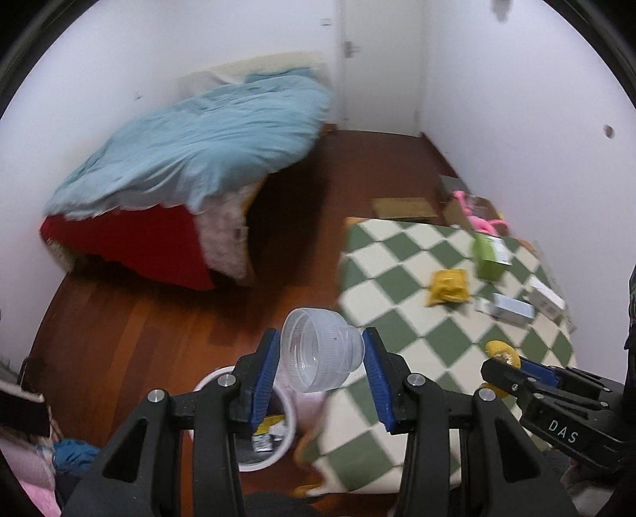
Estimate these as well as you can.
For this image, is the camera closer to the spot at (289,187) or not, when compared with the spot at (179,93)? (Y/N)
Y.
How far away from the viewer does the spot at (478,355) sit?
Approximately 34 cm.
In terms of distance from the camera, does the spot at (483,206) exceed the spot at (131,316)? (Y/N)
Y.
